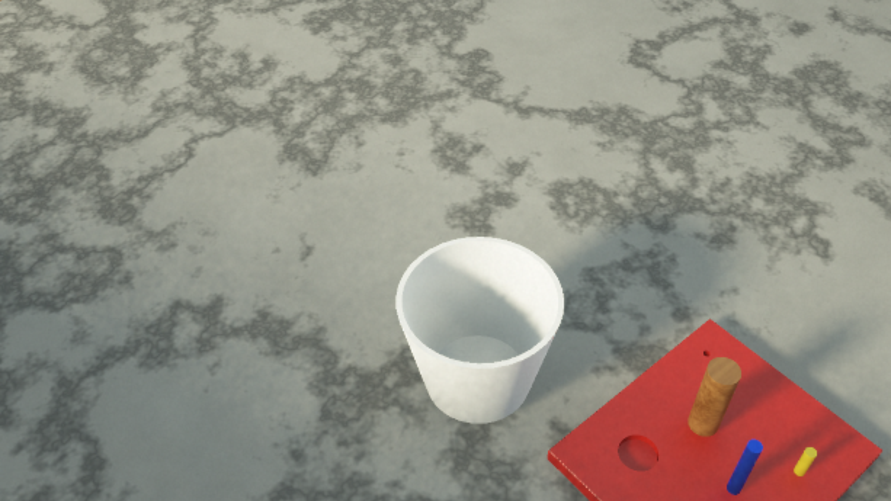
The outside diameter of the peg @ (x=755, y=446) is 0.3 inches.
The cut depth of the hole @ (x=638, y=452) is 0.2 inches.
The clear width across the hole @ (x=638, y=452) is 0.9 inches.
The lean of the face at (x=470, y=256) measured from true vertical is 11°.
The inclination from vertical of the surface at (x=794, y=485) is 90°.
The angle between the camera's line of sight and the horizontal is 48°.
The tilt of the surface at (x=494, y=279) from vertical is 11°.
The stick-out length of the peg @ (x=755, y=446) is 1.8 inches.
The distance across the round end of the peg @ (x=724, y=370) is 0.7 inches.
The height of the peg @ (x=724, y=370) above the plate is 2.1 inches.
